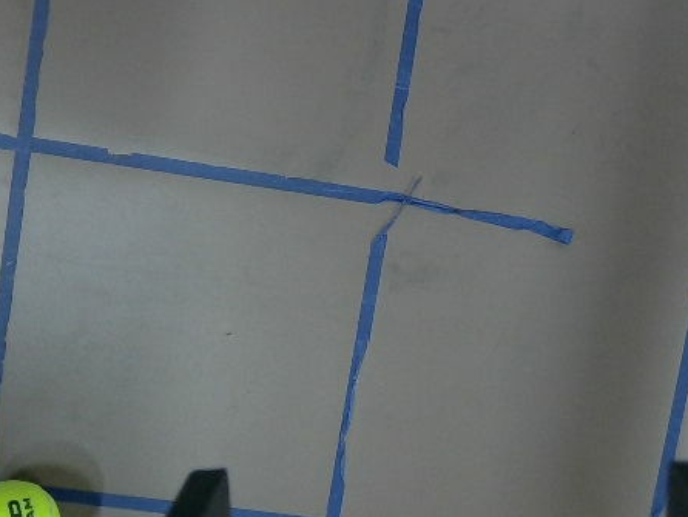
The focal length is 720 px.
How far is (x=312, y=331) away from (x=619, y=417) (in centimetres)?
23.0

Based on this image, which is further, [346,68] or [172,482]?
[172,482]

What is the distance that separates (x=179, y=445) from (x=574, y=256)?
0.305 meters

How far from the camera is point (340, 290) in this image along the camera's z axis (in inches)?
19.61

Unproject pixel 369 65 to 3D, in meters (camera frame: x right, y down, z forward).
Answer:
(0.017, -0.130, 0.478)

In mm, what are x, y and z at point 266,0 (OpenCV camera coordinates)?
(-52, -171, 472)

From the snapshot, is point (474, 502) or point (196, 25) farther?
point (474, 502)

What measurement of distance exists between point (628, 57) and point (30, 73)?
40.3cm

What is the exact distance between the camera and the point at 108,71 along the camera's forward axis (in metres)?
0.477

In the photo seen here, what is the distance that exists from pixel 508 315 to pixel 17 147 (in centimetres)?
35.0

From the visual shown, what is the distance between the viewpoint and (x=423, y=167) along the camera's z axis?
488 millimetres

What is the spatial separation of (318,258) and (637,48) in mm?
264

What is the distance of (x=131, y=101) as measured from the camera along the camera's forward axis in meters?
0.480

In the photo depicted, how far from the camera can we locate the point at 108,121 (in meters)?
0.482

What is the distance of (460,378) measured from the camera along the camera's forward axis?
0.507 meters

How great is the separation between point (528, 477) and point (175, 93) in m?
0.365

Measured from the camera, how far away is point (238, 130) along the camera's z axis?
48.3cm

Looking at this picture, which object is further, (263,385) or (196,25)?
(263,385)

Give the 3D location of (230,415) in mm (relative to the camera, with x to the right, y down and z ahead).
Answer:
(-78, 109, 509)

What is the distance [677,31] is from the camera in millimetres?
476

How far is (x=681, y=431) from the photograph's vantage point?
20.24 inches
